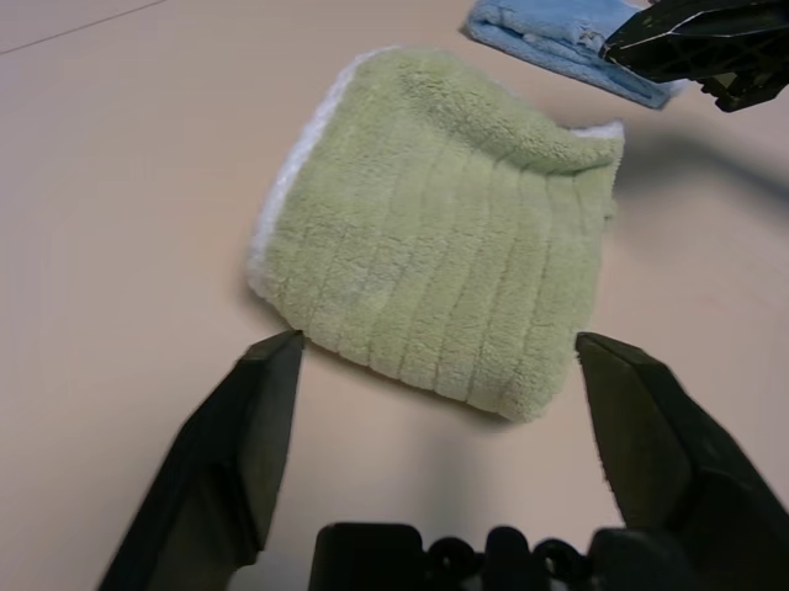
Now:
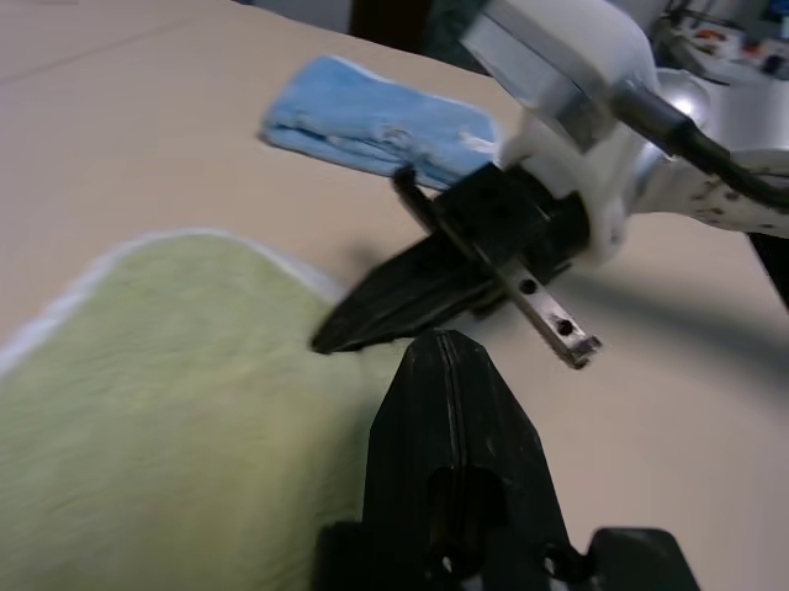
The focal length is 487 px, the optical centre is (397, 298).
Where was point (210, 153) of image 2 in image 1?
[421, 38]
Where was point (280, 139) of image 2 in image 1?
[481, 34]
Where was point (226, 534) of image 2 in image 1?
[451, 264]
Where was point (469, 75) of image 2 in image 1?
out of view
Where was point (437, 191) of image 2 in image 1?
[620, 97]
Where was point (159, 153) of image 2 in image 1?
[381, 33]
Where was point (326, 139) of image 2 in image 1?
[523, 37]
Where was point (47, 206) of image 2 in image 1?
[302, 61]
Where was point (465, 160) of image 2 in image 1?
hidden
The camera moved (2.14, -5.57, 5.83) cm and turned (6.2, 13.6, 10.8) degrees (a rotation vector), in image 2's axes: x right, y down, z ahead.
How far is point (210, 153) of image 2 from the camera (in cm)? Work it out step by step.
Same point in image 1: (421, 38)
Lens distortion: small
Without the rotation = (421, 38) rotated by (-6.2, -13.6, -10.8) degrees = (263, 107)
Shift in x = 263 - 210 = 53 px
Pixels from centre = 263 - 397 = -134 px
Depth = (focal length * move right - pixels from centre * move ahead) / shift = (487 * 2.14 - (-134) * 5.83) / 53 = (1042.18 - (-781.22)) / 53 = 1823.4 / 53 = 34.4 cm
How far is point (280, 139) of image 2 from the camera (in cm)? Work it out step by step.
Same point in image 1: (481, 34)
Lens distortion: small
Without the rotation = (481, 34) rotated by (-6.2, -13.6, -10.8) degrees = (320, 99)
Shift in x = 320 - 280 = 40 px
Pixels from centre = 320 - 397 = -77 px
Depth = (focal length * move right - pixels from centre * move ahead) / shift = (487 * 2.14 - (-77) * 5.83) / 40 = (1042.18 - (-448.91)) / 40 = 1491.09 / 40 = 37.3 cm
